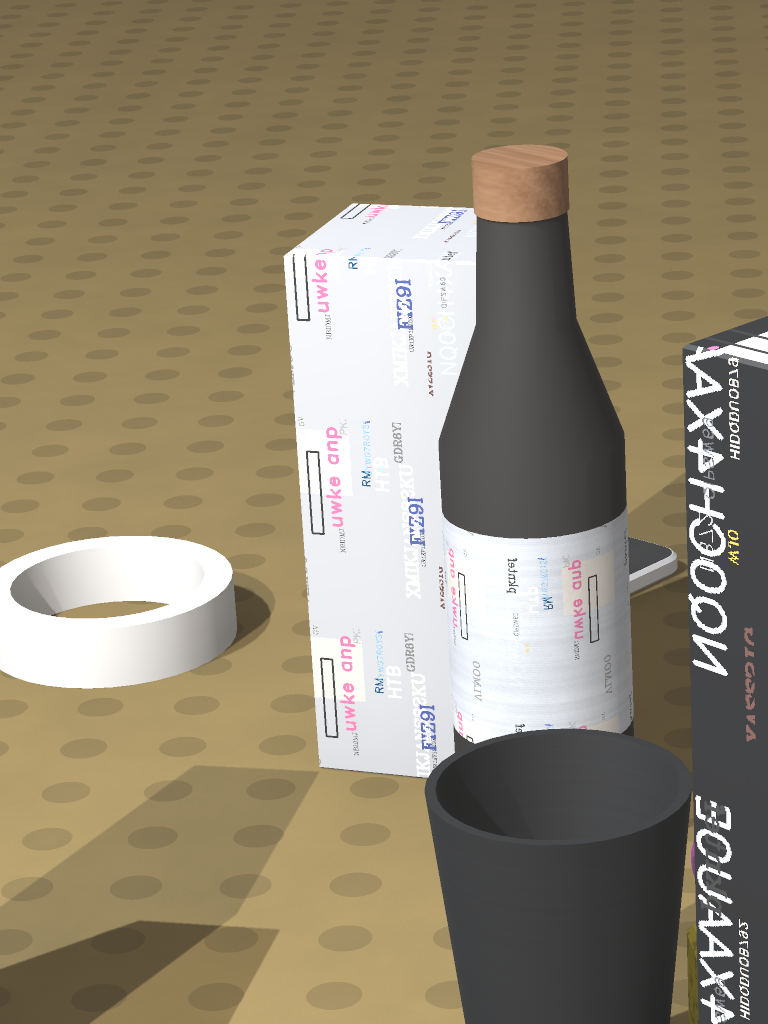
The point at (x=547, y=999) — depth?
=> 0.832 m
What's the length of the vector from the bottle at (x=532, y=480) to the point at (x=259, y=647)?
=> 0.259 m
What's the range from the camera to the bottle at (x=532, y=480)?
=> 0.975 m
